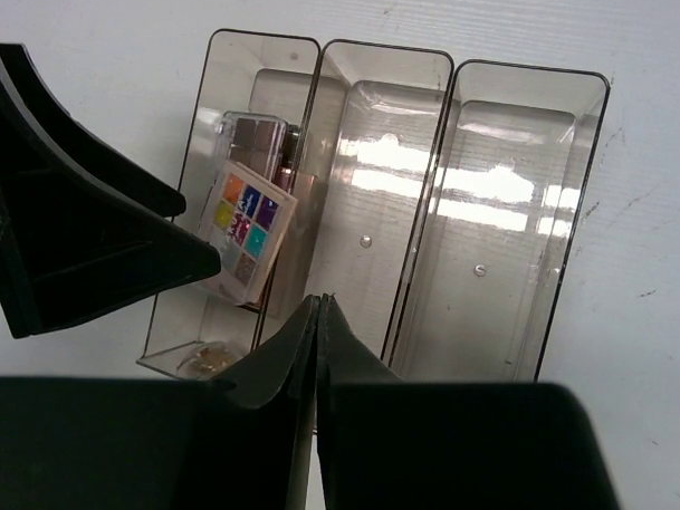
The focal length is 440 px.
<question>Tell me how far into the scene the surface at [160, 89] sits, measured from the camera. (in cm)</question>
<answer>36.0 cm from the camera.</answer>
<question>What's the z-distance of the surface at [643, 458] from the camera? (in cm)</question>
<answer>It's roughly 26.4 cm from the lens.</answer>
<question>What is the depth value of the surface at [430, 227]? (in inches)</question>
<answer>Maybe 11.8 in.</answer>
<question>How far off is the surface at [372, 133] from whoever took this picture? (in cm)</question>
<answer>That's 30.9 cm.</answer>
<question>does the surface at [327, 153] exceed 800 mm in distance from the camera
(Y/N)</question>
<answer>N</answer>
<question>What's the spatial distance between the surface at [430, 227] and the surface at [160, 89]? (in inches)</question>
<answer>Best guess: 9.8 in.</answer>
